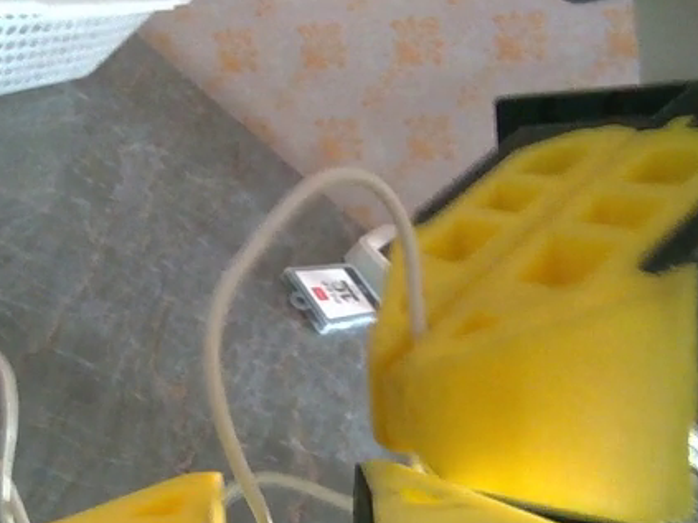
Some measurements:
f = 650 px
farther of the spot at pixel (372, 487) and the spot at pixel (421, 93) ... The spot at pixel (421, 93).
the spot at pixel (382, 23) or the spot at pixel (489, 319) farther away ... The spot at pixel (382, 23).
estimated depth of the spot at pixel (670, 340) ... 7.7 cm.
